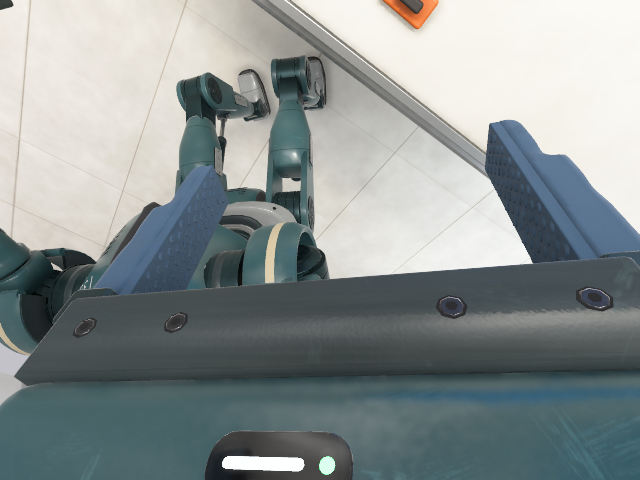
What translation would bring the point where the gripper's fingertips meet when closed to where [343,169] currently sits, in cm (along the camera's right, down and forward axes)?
(10.1, -30.3, 153.9)

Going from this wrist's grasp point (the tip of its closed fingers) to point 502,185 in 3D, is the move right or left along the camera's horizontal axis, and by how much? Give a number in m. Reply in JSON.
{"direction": "right", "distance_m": 0.053}

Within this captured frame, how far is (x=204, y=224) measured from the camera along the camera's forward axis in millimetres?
142

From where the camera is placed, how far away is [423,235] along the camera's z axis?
1.905 m

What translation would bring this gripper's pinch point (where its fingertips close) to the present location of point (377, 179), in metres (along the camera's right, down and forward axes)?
(0.265, -0.259, 1.559)

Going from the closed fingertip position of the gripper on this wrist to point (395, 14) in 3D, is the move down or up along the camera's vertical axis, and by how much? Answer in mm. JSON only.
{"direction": "up", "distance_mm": 339}

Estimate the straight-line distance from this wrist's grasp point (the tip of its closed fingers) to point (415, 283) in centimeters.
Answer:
9.4

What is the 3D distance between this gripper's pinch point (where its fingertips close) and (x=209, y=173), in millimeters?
57

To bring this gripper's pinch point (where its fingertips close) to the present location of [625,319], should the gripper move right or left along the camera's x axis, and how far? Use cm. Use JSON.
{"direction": "right", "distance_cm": 3.3}

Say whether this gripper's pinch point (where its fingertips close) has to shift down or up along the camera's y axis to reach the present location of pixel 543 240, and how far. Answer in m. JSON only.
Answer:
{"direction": "down", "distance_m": 0.031}

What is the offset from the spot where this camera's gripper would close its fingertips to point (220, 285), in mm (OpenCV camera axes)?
(-149, 94, 347)

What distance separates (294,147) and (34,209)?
6.306ft

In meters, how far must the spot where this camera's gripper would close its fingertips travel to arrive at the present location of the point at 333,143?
1.514

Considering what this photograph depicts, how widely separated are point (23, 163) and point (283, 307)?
2.351 m

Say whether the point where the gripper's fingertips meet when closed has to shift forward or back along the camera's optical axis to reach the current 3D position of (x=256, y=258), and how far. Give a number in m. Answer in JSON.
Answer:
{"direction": "forward", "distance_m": 0.312}

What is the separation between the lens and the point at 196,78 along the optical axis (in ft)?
3.328

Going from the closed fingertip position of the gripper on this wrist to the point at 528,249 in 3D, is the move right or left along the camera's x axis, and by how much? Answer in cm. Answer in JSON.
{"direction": "right", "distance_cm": 5.1}

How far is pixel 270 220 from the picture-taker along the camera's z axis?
818 millimetres

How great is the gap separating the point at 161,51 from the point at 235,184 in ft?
2.089

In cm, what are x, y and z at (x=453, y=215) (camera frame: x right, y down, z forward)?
(67.5, -12.4, 180.5)
